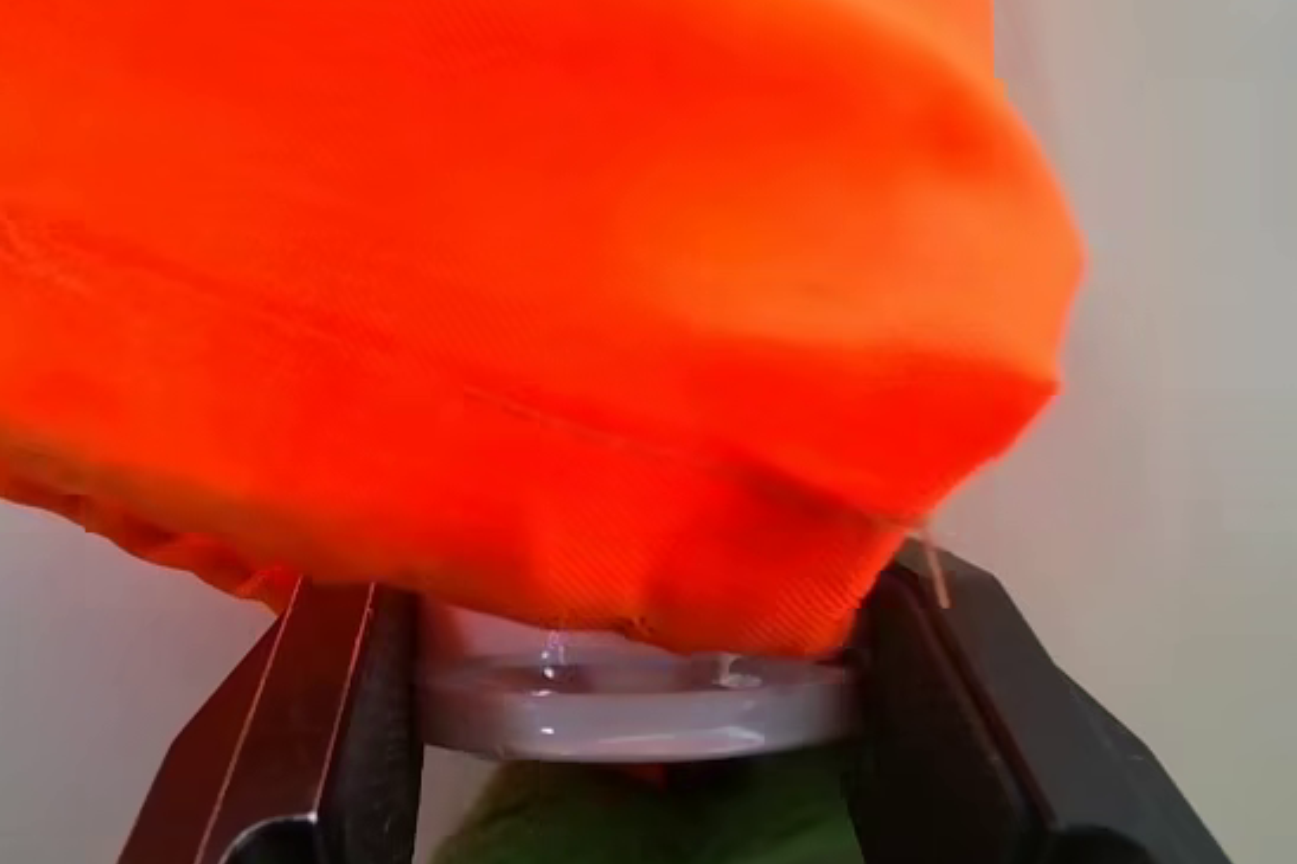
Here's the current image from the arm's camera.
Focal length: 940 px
[request] How long is the white tube at its longest point? A rough figure will do.
[reply] It's 30mm long.
